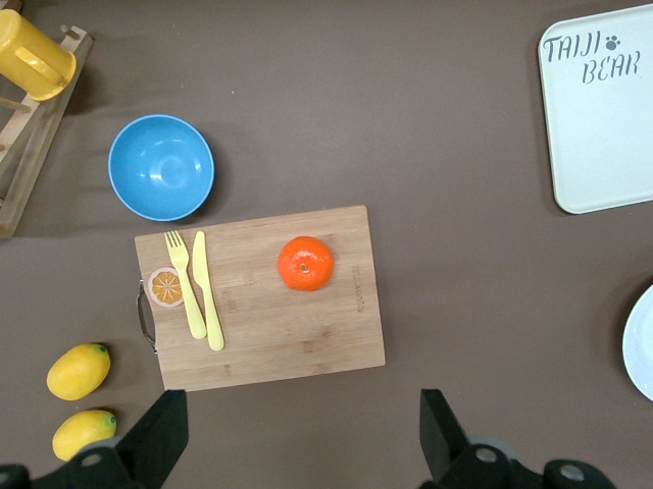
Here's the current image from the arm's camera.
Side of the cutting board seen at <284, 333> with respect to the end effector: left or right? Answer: Easy: left.
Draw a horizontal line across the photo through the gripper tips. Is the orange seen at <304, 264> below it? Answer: No.
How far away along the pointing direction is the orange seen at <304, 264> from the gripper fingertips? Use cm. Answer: Around 34.2 cm forward.
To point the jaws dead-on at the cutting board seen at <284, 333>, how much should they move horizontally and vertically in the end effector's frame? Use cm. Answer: Go 5.7 cm left and 9.7 cm down.
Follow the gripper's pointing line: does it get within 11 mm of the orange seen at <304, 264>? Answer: no
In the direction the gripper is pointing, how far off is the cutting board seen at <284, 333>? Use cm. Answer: That'd be 40.3 cm.
